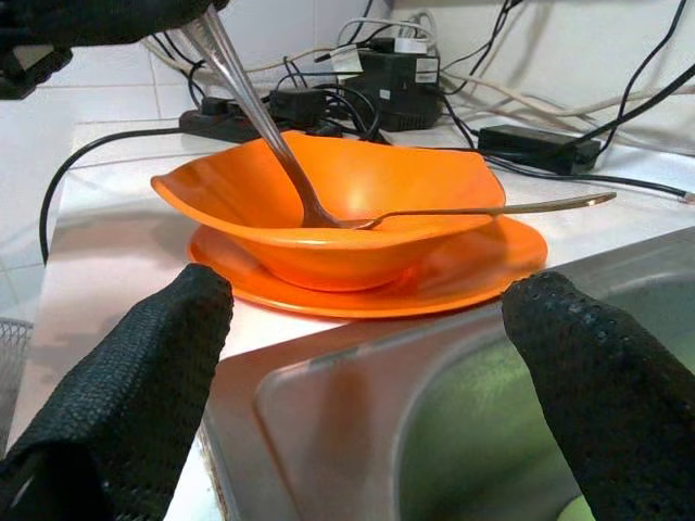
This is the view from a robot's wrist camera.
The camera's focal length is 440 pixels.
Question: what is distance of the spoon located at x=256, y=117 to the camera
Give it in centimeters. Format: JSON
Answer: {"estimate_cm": 18.5}

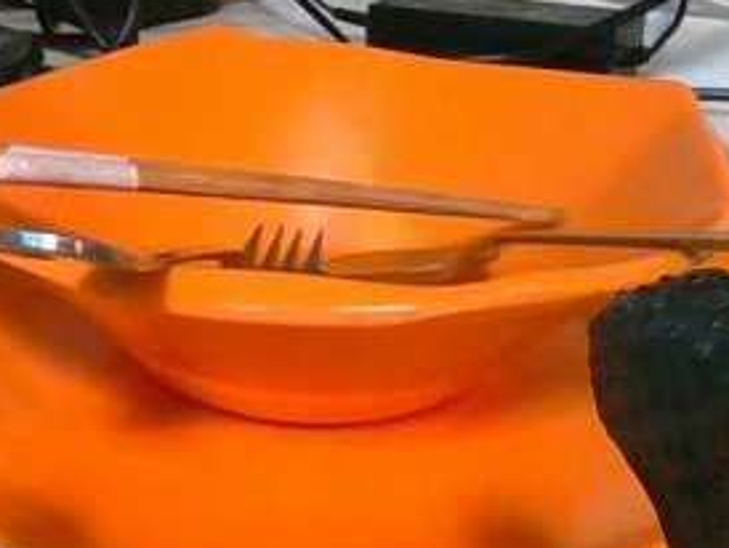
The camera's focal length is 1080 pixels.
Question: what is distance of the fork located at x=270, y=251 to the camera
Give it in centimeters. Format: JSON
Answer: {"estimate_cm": 30.8}

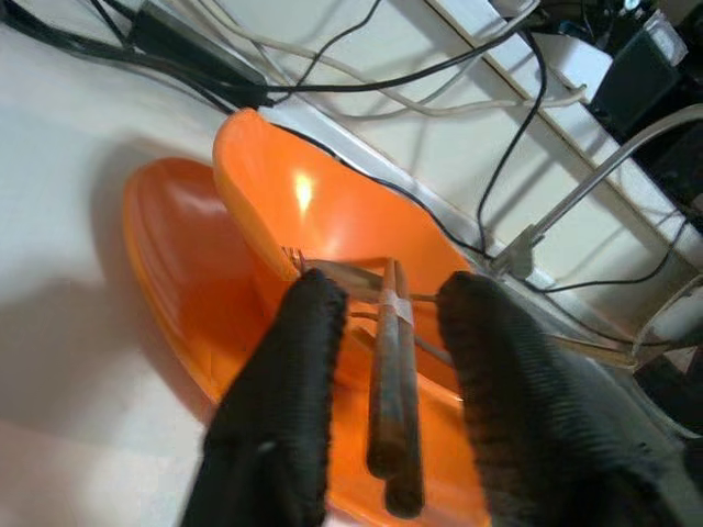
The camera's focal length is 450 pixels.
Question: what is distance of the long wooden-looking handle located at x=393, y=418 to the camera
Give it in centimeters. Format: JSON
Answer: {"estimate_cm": 8.5}

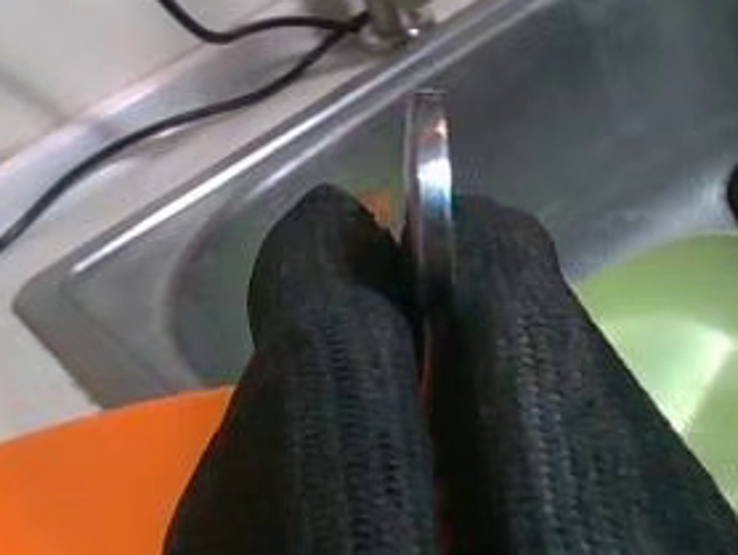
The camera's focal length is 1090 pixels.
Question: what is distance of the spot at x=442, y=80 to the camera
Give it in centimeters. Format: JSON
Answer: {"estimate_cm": 55.9}

